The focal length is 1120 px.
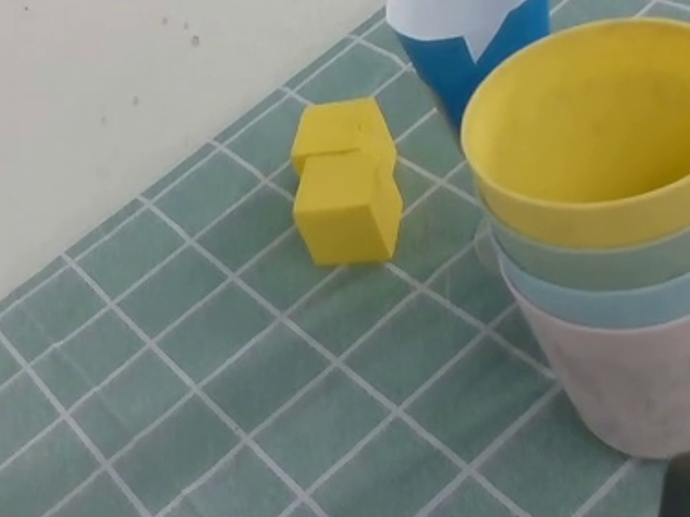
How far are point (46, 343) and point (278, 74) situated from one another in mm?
198

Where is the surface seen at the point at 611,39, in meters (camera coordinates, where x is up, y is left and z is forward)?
(0.067, -0.082, 0.346)

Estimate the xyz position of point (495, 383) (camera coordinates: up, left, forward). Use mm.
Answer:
(-48, -58, 433)

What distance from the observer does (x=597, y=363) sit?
1.118 feet

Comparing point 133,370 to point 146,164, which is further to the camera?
point 146,164

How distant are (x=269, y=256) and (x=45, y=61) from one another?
0.466 ft

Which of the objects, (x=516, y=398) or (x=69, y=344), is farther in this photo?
(x=69, y=344)

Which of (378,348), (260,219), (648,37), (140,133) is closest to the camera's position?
(648,37)

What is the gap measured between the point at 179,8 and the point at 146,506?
0.255 metres

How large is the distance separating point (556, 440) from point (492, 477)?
2.7 centimetres

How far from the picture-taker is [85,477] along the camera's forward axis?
1.535 feet

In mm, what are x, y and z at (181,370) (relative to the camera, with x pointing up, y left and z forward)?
(-50, 72, 492)

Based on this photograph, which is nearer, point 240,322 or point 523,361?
point 523,361

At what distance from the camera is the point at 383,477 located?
42.0 centimetres

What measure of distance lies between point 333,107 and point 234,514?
0.200 m

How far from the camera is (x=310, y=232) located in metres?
0.492

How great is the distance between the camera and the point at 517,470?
404 millimetres

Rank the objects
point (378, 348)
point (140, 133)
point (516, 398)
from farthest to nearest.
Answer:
point (140, 133), point (378, 348), point (516, 398)

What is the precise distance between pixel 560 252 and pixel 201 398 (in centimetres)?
21.4

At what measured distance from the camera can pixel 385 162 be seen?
1.658 feet

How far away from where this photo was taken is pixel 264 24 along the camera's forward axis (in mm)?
600

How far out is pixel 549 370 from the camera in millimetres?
430

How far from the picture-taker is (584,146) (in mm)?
361
